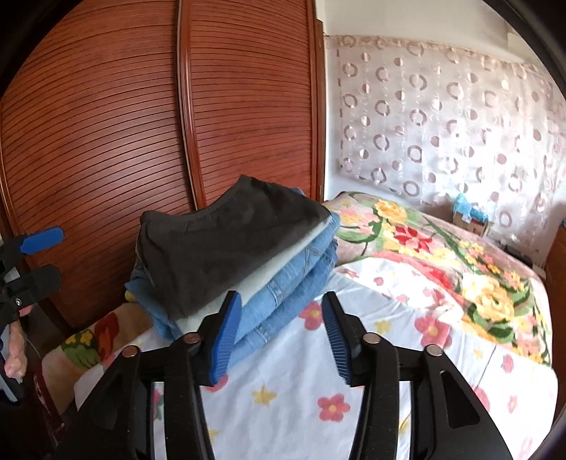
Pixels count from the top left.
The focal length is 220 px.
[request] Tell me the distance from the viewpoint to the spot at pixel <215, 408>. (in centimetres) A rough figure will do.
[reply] about 19 centimetres
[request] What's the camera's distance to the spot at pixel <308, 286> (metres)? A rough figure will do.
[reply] about 0.32 metres
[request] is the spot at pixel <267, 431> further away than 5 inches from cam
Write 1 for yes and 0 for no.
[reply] 1
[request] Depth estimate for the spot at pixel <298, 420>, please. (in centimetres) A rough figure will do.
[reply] about 18 centimetres
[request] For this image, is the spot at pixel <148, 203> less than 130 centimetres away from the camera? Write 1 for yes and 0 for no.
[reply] 1
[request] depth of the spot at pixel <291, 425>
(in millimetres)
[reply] about 175 millimetres
